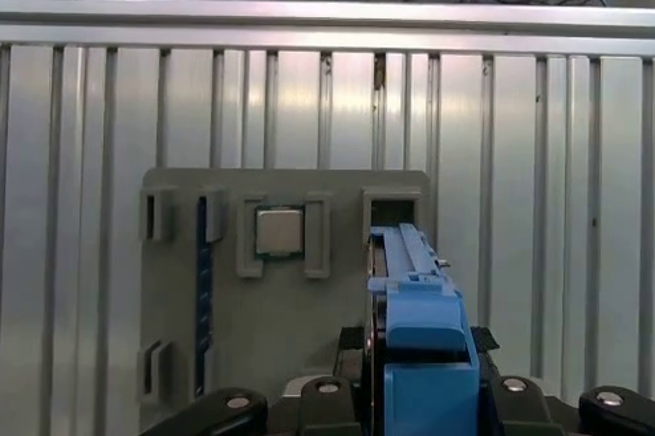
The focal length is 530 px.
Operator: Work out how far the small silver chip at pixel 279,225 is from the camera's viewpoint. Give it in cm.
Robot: Somewhere near 36.7 centimetres.
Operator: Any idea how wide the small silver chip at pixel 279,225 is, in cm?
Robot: roughly 3.2 centimetres
